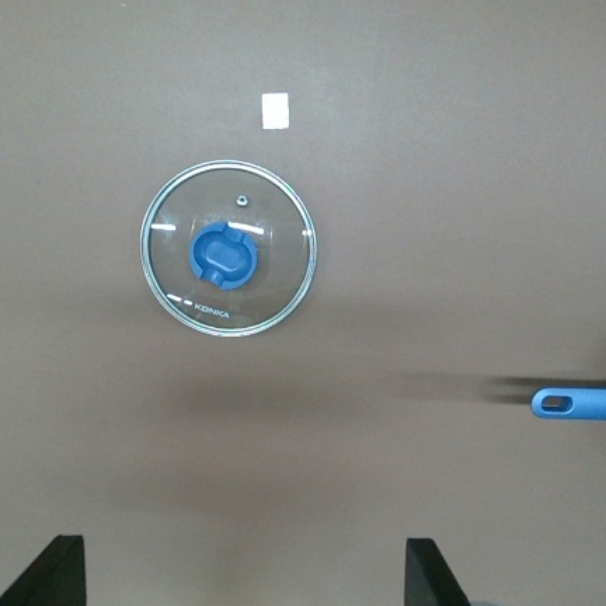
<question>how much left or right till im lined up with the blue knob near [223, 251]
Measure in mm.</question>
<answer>left by 44</answer>
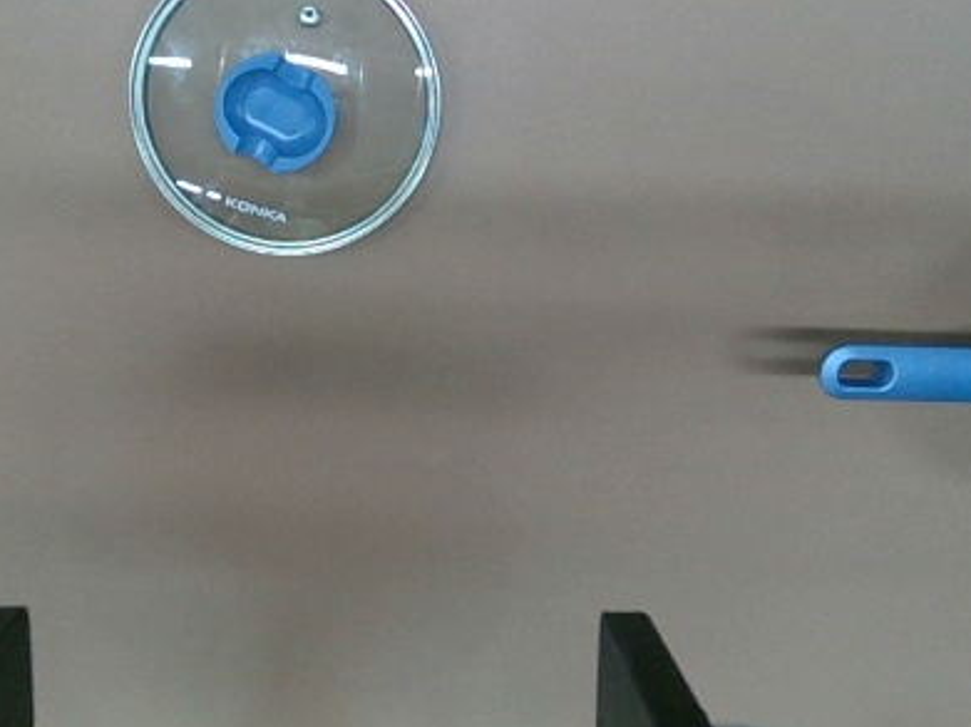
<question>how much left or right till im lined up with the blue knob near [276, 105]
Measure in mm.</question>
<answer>left by 44</answer>
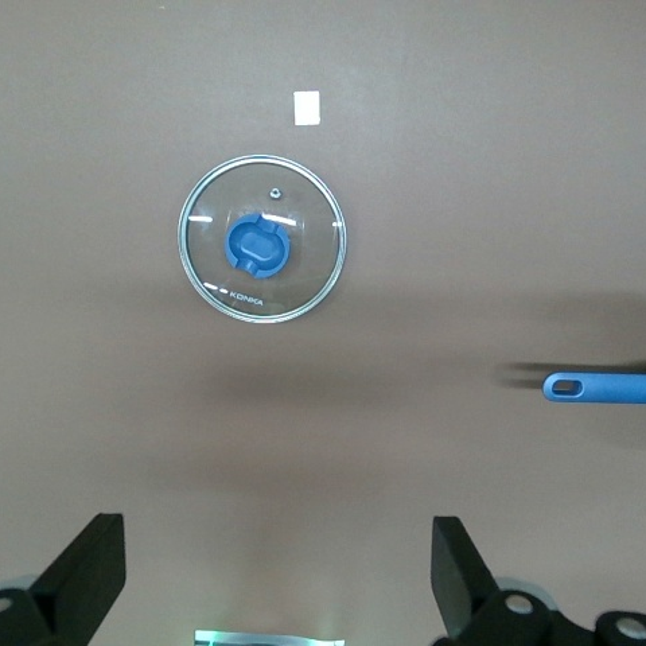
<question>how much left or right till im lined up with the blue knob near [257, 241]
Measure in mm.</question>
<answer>left by 45</answer>
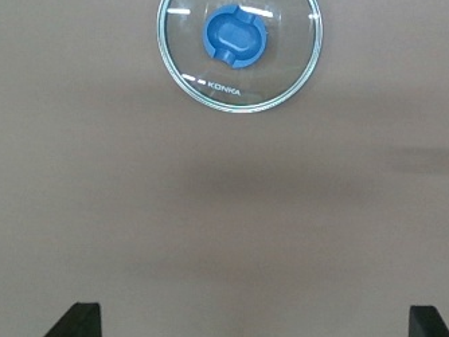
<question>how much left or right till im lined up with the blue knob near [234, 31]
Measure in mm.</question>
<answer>left by 46</answer>
